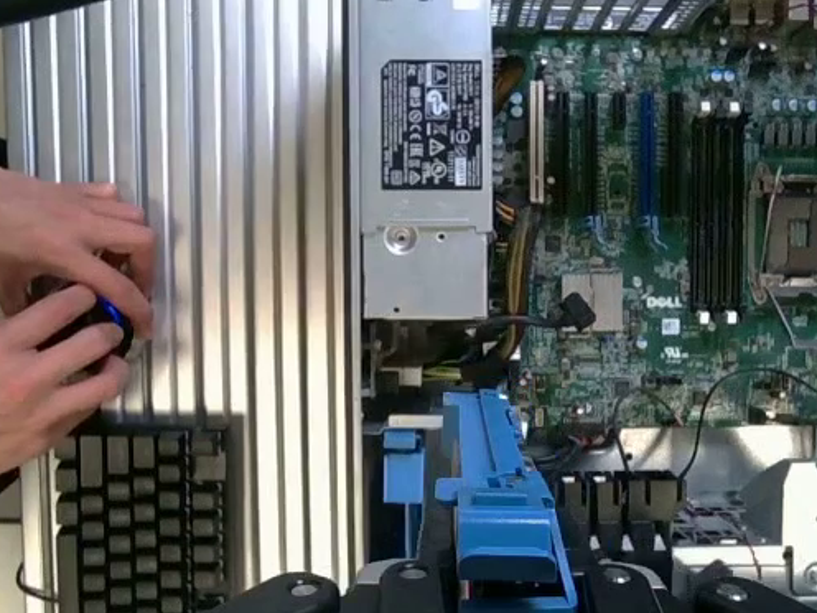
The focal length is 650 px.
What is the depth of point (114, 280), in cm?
44.5
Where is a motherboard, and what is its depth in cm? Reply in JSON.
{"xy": [718, 173], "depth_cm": 47.2}
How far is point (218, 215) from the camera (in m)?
0.488
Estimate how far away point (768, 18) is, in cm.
45.4
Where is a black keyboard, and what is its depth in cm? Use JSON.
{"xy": [144, 496], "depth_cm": 46.4}
